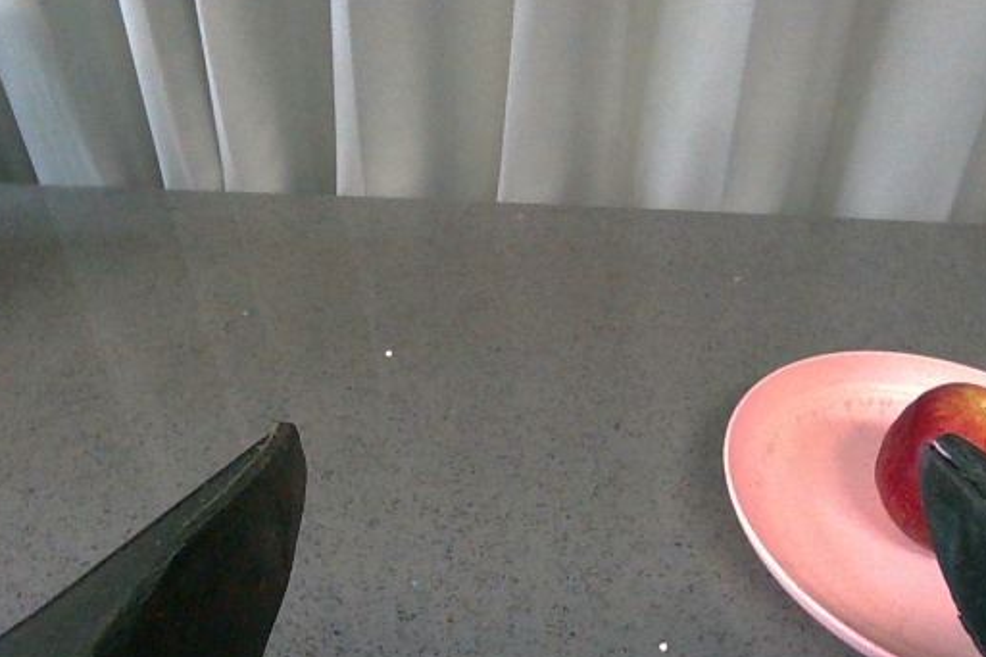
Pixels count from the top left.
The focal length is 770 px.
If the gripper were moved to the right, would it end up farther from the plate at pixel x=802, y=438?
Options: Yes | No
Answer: No
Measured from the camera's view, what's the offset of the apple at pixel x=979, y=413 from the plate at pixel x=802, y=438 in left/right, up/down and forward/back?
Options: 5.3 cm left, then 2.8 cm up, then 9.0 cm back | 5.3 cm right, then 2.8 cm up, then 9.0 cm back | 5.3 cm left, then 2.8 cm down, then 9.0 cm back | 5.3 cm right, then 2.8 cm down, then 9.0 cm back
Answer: 5.3 cm right, then 2.8 cm up, then 9.0 cm back
